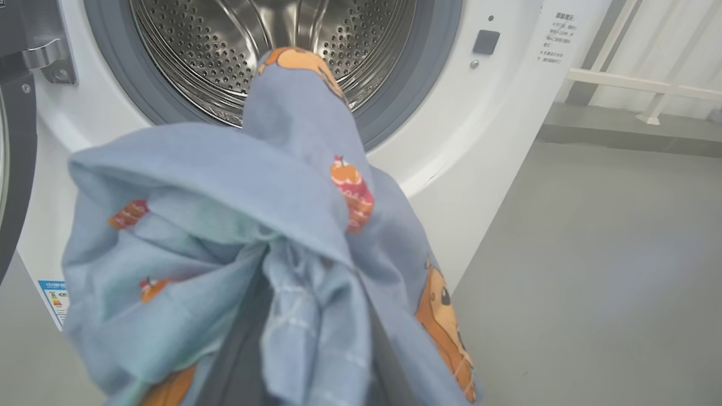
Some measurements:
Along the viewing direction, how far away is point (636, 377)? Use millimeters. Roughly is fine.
657 millimetres

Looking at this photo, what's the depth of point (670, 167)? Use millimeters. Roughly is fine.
1327 millimetres

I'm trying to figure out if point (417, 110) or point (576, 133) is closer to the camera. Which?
point (417, 110)

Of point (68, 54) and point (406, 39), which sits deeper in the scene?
point (406, 39)

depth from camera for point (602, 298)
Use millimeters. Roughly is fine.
783 millimetres

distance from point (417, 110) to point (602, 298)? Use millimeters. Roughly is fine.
620 millimetres

